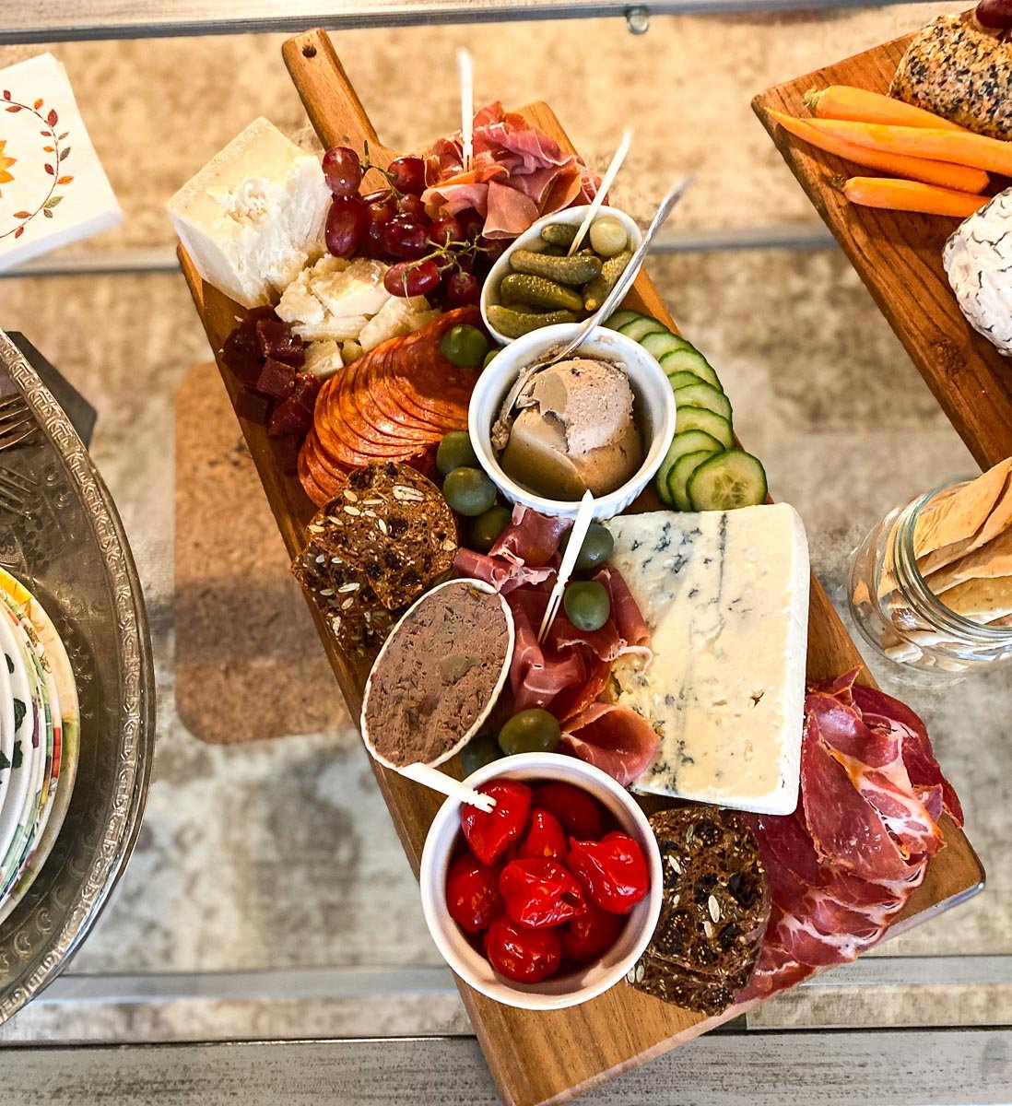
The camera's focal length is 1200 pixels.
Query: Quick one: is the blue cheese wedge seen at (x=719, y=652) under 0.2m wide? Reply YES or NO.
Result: YES.
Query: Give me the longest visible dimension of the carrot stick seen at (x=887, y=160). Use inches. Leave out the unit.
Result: 4
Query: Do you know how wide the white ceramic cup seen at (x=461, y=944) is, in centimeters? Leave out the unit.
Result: 8
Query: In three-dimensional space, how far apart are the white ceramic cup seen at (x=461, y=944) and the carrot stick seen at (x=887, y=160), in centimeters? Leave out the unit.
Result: 40
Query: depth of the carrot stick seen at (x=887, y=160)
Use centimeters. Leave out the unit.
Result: 56
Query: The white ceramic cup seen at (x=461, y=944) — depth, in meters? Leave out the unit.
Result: 0.40
